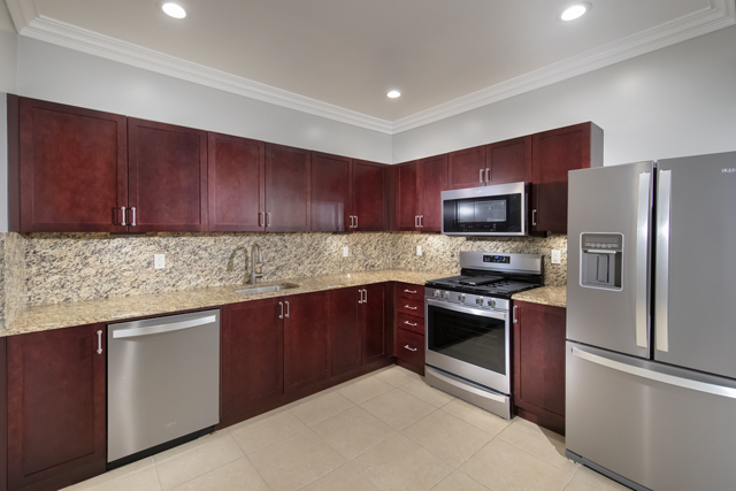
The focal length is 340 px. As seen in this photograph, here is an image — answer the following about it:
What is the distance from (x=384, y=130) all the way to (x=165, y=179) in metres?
2.74

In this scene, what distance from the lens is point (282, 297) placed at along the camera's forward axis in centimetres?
276

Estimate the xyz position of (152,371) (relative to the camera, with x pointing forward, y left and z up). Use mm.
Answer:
(2125, 1356, -795)

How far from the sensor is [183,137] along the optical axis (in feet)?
8.44

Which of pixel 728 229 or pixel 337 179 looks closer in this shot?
pixel 728 229

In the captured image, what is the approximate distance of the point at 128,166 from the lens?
7.68 ft

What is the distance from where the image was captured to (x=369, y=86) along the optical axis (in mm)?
3236

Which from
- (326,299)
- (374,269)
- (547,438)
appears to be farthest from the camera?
(374,269)

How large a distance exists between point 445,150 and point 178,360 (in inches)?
127

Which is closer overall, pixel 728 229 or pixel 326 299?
pixel 728 229

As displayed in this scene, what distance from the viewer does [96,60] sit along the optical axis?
2.44 metres

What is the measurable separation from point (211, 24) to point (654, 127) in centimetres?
318

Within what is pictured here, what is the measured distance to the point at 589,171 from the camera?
6.63 feet

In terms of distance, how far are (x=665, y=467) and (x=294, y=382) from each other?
2.44 meters

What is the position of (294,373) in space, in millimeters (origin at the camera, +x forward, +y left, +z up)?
(2873, 621, -1085)

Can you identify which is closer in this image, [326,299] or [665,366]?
[665,366]

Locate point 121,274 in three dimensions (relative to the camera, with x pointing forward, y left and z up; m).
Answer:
(2.55, 1.86, -0.22)

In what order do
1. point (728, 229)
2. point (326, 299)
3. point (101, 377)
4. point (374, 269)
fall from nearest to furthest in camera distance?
point (728, 229) → point (101, 377) → point (326, 299) → point (374, 269)

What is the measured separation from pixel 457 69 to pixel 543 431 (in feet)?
9.62

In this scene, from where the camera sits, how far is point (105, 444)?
200cm

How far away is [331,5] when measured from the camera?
6.79 ft

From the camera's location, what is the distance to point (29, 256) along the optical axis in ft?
7.30

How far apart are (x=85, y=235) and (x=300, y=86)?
2157mm
